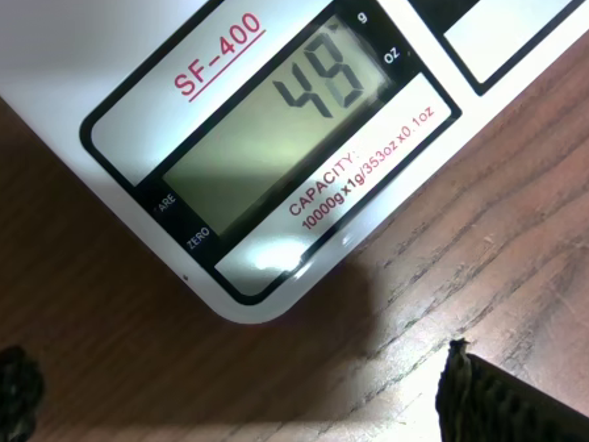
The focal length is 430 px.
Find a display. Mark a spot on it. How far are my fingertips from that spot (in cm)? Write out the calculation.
Where the fingertips would meet: pixel (239, 379), depth ~ 9.5 cm
Display: pixel (329, 80), depth ~ 9.5 cm
Forward = object depth - fingertip depth = 9.5 - 9.5 = 0.0 cm
Right of the fingertips ~ 2.0 cm
Down from the fingertips ~ -6.6 cm
Distance = sqrt(forward**2 + right**2 + down**2) = sqrt(0.0**2 + 2.0**2 + (-6.6)**2) = 6.9 cm
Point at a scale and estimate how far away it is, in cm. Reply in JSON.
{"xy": [254, 113], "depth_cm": 9.4}
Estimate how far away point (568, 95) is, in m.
0.116
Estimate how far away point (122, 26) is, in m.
0.088
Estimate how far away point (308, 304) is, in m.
0.117
